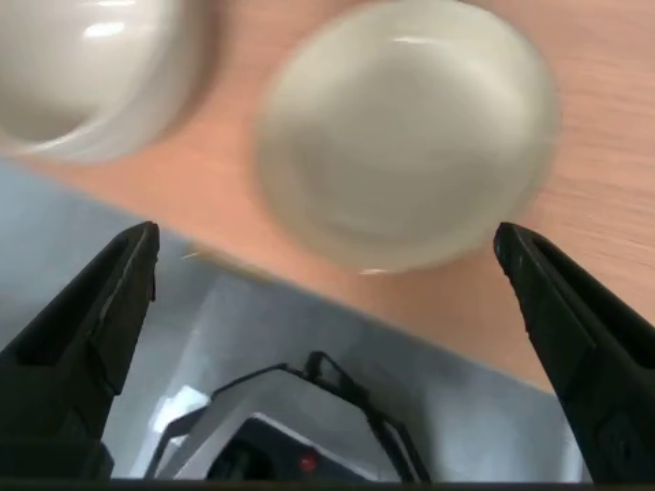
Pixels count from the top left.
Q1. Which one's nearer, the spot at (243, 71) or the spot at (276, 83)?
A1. The spot at (276, 83)

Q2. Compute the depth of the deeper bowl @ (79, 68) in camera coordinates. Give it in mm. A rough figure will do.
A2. 293 mm

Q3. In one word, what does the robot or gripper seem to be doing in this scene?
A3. Reaching

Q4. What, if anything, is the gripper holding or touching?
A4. The gripper is open and does not appear to be holding anything.

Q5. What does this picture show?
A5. Two pale dishes sit on a wooden surface, seen between two dark gripper fingers, with a grey and black device on the grey floor below.

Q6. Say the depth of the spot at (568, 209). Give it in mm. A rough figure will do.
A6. 210 mm

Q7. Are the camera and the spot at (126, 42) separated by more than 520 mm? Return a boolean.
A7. False

